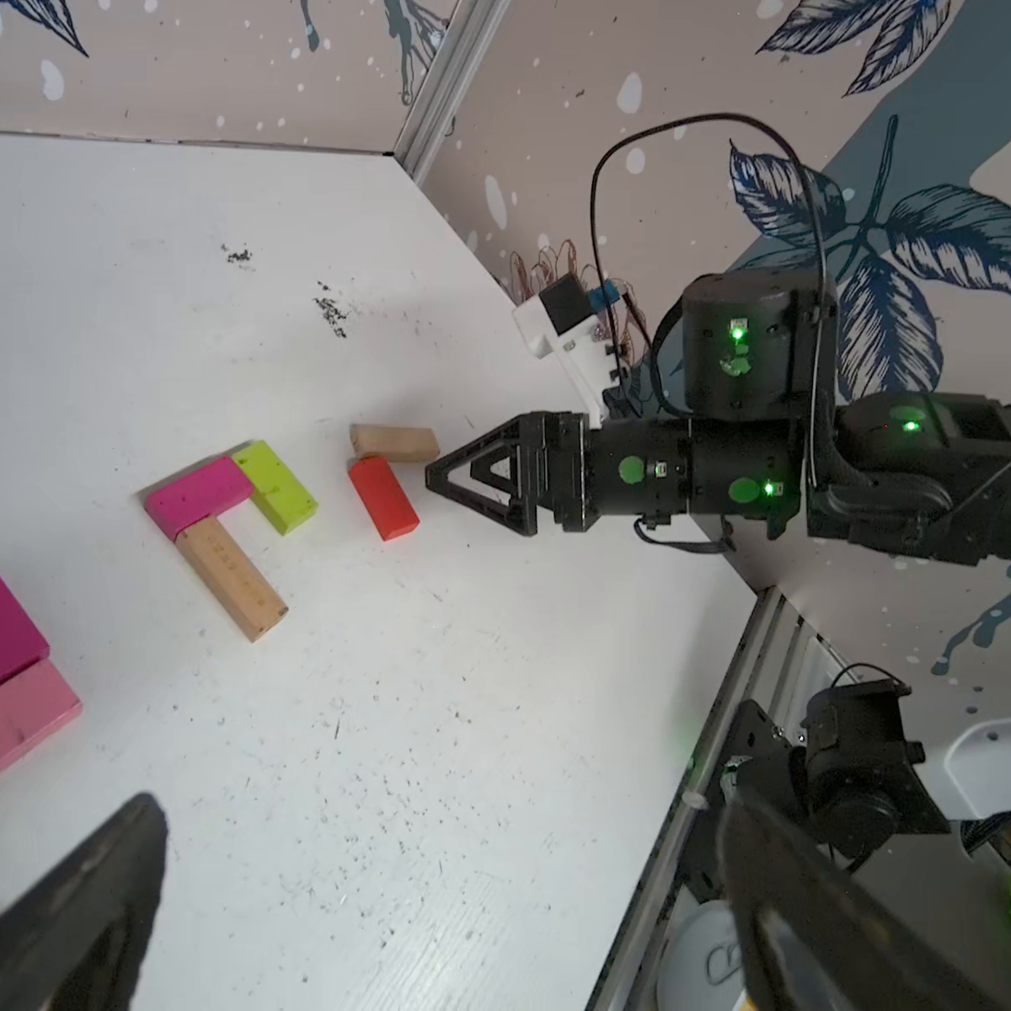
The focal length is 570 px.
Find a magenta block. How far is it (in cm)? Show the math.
Position in the image: (216, 489)
Endpoints: (154, 519), (244, 473)
Size in pixels = √((244 - 154)² + (519 - 473)²) = 101 px
True size ≈ 6.2 cm
Distance from the camera = focal length · true size / size in pixels = 570 · 6.2 / 101 = 35.0 cm
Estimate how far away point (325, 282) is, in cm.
55.6
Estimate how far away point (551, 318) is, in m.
0.352
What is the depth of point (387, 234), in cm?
66.0
